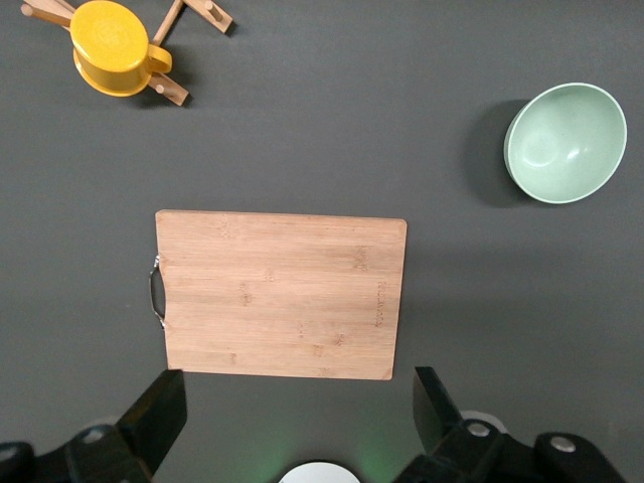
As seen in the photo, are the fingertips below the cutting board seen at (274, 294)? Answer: Yes.
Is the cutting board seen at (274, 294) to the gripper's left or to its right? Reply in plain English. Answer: Aligning the TCP with the cutting board requires a shift to the left.
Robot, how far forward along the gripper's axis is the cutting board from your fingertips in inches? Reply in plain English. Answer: In the gripper's forward direction, the gap from the tips to the cutting board measures 15 inches.
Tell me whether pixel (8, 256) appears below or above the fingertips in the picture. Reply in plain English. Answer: In the picture, pixel (8, 256) is above the fingertips.
